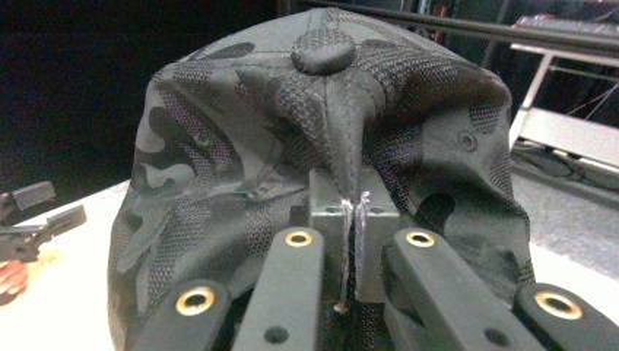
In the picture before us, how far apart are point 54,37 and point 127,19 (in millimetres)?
222

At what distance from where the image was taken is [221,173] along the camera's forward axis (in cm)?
12.6

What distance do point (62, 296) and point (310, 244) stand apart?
47.2cm

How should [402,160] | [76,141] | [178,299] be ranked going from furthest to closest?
1. [76,141]
2. [402,160]
3. [178,299]

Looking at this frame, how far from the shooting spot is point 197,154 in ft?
0.424

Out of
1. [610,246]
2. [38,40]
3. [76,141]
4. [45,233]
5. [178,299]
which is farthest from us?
[610,246]

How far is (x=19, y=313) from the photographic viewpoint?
38.0cm

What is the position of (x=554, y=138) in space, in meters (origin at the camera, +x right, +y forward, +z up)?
(1.132, 1.454, 0.170)

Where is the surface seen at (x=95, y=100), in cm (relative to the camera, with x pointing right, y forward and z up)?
(-70.4, 104.0, 24.7)

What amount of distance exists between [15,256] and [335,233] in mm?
422

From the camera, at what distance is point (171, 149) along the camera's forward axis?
0.133 m

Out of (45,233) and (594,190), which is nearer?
(45,233)

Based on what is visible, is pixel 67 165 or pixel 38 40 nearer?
pixel 38 40

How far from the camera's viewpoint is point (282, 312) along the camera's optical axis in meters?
0.055

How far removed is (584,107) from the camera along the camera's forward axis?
1569 millimetres

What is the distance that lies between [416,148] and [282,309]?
83 millimetres

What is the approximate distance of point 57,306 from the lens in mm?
389

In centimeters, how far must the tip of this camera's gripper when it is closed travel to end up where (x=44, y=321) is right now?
44.5

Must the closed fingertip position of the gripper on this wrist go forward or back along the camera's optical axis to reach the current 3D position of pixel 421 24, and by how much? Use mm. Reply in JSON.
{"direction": "forward", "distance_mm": 946}

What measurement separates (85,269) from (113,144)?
847mm

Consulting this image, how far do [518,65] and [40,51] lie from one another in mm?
1950

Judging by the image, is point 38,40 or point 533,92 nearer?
point 38,40

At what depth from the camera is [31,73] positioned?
877 mm

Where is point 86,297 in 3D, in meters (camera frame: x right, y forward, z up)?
(-0.281, 0.398, -0.155)

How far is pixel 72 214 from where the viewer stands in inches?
14.98

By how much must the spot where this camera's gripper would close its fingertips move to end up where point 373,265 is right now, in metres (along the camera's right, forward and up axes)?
(0.008, -0.030, -0.017)

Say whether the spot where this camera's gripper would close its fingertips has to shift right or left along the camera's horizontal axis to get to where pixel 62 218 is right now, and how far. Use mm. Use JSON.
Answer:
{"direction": "left", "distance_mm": 299}
